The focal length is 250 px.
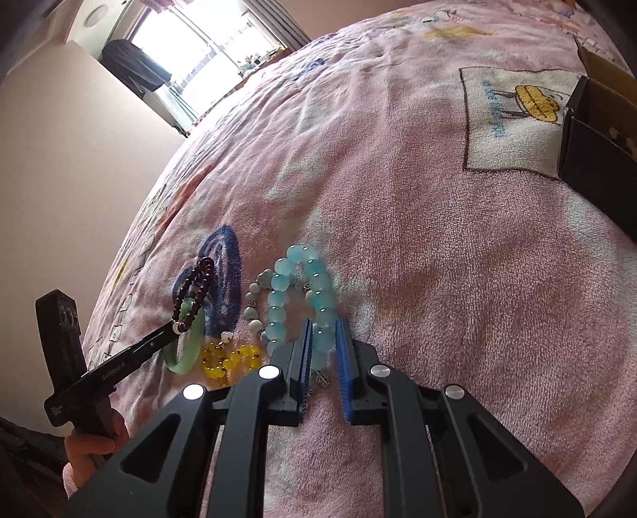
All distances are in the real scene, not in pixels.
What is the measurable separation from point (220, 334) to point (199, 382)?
45 mm

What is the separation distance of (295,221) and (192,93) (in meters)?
3.23

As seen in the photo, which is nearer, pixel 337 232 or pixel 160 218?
pixel 337 232

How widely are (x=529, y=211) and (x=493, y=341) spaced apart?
6.0 centimetres

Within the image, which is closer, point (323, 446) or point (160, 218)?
point (323, 446)

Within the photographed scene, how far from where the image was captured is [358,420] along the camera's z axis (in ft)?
0.21

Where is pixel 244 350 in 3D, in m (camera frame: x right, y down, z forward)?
(-0.052, 0.059, 0.152)

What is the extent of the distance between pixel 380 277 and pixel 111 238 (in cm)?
190.5

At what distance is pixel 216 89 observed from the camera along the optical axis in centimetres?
213.2

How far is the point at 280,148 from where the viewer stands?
246 mm

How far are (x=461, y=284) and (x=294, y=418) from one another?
8.1 cm

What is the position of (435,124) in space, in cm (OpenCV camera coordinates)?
(7.9, -9.5, 13.6)

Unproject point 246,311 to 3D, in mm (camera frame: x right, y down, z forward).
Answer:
(-52, 34, 164)

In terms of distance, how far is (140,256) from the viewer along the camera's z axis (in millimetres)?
413

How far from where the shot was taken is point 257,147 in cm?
29.7

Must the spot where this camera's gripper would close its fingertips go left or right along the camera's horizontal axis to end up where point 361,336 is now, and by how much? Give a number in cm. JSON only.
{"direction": "right", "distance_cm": 1.8}

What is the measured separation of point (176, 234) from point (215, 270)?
15.5 cm

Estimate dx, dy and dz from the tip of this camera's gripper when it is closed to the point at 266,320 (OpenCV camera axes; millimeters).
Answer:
(-37, 1, 28)

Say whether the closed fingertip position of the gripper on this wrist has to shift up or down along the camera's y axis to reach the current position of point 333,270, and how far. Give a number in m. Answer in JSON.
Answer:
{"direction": "up", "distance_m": 0.032}

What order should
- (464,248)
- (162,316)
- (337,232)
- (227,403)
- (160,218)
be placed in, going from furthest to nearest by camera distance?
(160,218) → (162,316) → (337,232) → (464,248) → (227,403)

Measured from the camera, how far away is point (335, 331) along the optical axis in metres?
0.11

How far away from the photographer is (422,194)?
117 millimetres

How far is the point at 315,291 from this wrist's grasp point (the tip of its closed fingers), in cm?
2.2

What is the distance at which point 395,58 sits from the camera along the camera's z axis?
0.808ft

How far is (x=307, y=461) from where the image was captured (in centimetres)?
9.2

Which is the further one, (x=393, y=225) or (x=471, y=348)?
(x=393, y=225)

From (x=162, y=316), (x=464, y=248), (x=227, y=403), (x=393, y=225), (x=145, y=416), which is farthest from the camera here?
(x=162, y=316)
